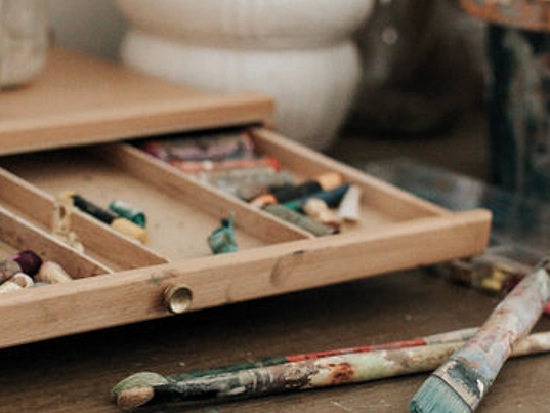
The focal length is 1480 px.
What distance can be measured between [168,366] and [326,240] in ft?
0.34

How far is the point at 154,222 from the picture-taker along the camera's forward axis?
79 cm

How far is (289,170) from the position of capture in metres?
0.89

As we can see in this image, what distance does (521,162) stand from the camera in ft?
3.32

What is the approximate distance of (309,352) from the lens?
2.43 feet

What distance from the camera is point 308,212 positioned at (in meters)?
0.81

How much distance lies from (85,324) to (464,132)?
0.64 metres

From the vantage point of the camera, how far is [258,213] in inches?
30.3

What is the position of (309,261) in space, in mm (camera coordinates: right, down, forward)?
(17, 27, 739)

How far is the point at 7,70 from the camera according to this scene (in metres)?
0.92

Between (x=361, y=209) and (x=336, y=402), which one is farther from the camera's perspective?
(x=361, y=209)

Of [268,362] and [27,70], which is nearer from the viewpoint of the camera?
[268,362]

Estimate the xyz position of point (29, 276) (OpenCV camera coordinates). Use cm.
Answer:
(-12, 3, 70)

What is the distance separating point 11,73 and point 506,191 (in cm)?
34

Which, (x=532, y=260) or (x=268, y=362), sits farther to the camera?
(x=532, y=260)

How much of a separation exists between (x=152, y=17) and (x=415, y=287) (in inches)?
11.1

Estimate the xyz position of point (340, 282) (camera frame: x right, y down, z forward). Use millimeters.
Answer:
(35, 41, 810)

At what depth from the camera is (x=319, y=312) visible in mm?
799

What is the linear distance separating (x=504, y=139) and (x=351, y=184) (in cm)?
21

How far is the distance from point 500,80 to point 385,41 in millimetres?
187

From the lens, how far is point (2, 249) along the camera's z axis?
735mm
